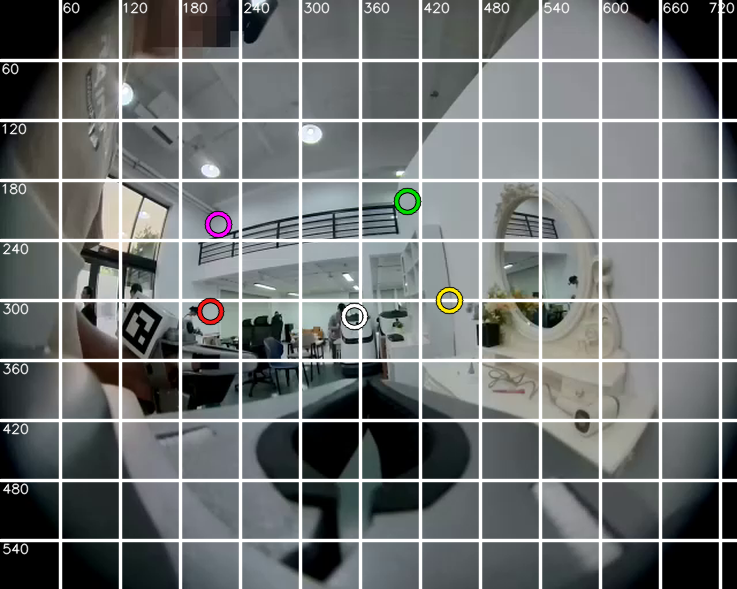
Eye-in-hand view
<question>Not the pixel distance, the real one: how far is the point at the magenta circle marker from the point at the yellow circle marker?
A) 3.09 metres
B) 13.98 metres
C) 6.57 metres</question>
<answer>C)</answer>
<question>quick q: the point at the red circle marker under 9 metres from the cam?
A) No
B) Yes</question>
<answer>B)</answer>
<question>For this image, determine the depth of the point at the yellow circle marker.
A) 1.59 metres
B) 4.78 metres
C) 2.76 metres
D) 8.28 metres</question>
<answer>A)</answer>
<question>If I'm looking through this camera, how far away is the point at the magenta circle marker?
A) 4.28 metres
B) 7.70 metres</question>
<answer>A)</answer>
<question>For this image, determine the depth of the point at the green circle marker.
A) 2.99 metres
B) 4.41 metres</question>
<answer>A)</answer>
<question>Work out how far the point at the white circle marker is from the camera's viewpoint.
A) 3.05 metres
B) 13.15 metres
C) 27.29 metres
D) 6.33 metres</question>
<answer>A)</answer>
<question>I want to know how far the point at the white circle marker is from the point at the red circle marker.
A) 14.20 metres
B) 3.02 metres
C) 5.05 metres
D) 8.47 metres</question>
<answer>C)</answer>
